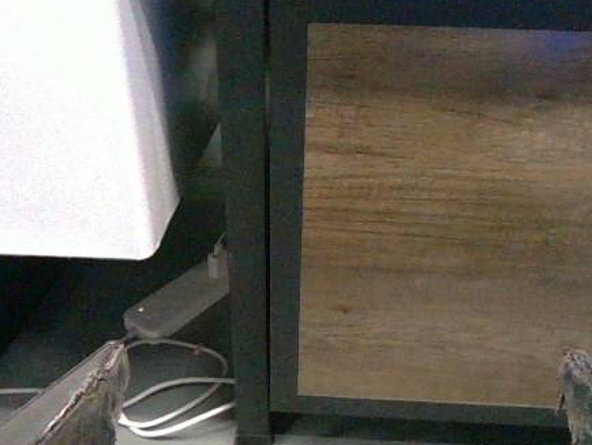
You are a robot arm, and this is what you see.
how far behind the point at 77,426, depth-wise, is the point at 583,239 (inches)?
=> The point at 583,239 is farther by 15.5 inches.
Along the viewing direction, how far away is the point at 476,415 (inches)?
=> That's 23.9 inches.
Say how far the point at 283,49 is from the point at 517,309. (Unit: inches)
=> About 12.8 inches.
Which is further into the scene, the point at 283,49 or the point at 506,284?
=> Looks like the point at 506,284.
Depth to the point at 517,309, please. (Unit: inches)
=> Close to 20.4 inches.
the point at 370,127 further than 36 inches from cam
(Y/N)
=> N
